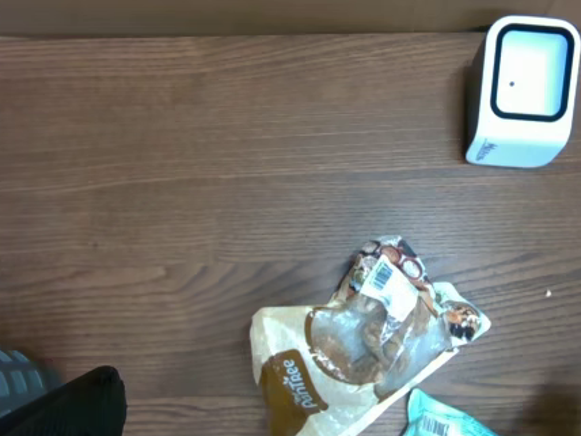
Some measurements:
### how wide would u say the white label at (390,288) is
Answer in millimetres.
Around 31 mm, I'd say.

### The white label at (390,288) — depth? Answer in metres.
I'd estimate 0.387 m.

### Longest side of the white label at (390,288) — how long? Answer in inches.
Roughly 1.9 in.

